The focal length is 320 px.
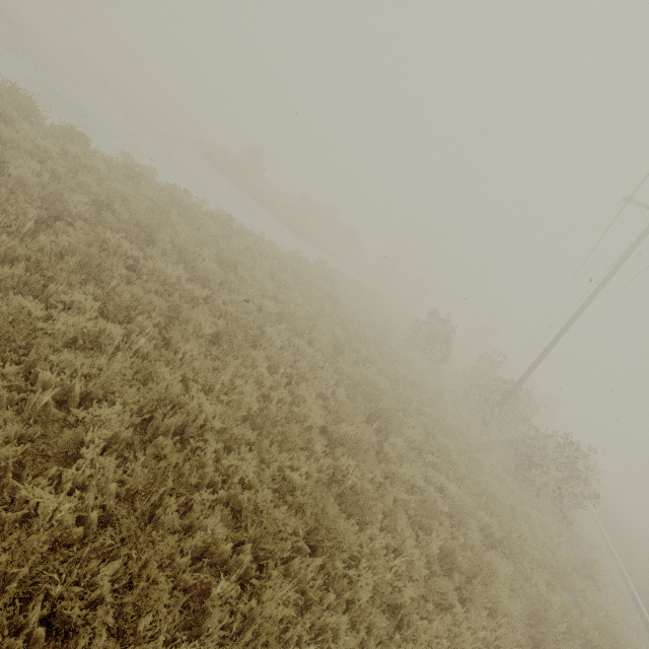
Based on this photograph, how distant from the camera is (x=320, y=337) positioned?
33.1 ft

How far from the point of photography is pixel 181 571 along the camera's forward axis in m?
3.25

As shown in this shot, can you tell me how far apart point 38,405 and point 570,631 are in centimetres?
1008

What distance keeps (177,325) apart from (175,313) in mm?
738

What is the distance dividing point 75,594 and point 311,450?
148 inches

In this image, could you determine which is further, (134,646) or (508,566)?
(508,566)

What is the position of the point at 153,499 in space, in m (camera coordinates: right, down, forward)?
(-1.79, 1.83, 3.39)

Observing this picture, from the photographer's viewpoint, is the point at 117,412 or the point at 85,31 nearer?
the point at 117,412

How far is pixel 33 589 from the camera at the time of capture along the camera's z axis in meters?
2.39

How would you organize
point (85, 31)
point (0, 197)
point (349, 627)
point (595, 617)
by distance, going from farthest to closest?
1. point (85, 31)
2. point (595, 617)
3. point (0, 197)
4. point (349, 627)

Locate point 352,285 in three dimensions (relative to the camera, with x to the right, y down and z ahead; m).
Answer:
(1.76, -2.47, 20.50)

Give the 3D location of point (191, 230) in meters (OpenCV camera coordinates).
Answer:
(-3.93, -2.76, 9.55)

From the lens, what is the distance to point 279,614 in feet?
9.57

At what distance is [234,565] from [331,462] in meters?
2.68

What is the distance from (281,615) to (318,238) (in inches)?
1082

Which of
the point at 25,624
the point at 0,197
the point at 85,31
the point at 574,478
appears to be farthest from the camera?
the point at 85,31

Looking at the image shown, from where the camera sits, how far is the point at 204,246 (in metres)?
8.62

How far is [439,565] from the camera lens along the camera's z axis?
5.87 metres

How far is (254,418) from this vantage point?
5.48 metres

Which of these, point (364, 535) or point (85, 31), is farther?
point (85, 31)

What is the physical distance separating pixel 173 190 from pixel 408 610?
40.8 feet
